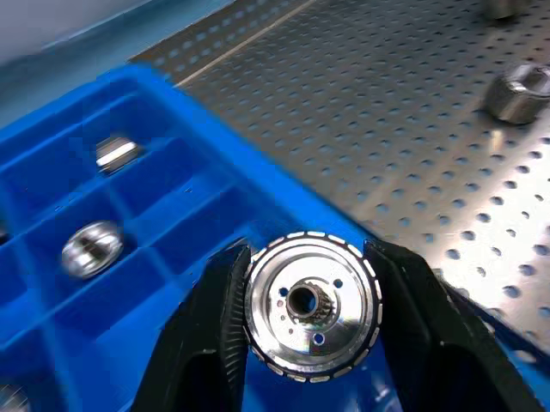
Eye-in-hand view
Which sits further from the lens, pixel (413, 298) or pixel (452, 257)?
Pixel (452, 257).
Depth-wise, which is further back, the metal roller at pixel (311, 307) or pixel (442, 104)?
Pixel (442, 104).
Which is nearer to the camera, would you say: pixel (235, 225) or pixel (45, 346)?
Pixel (45, 346).
depth of pixel (547, 333)
Answer in centimetres.
15.8 cm.
From this vantage point, how far off is pixel (110, 330) in centimetres?
17.6 cm.
Estimate the real-world distance between the metal roller at pixel (311, 307) and pixel (442, 104). Answer in centimetres.
25.4 cm.
How much is the distance from pixel (413, 298) to pixel (45, 346) in centimetres?
15.2 cm.
